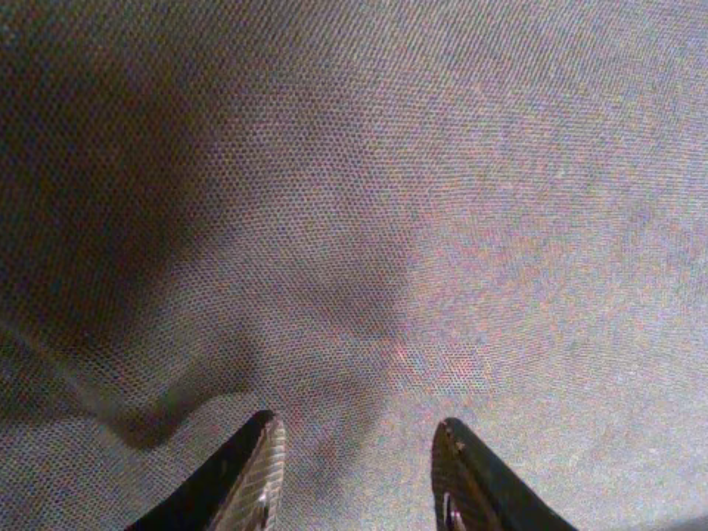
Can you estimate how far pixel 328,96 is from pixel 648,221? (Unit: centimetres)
Looks like 9.4 cm.
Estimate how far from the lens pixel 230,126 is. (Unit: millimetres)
Its depth is about 89 mm.
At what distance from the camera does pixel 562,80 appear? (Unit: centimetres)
10.6 cm, roughly.
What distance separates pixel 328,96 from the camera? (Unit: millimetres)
Looks like 93 mm.
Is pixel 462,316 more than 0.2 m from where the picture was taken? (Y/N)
N
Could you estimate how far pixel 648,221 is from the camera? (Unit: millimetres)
It's 128 mm away.
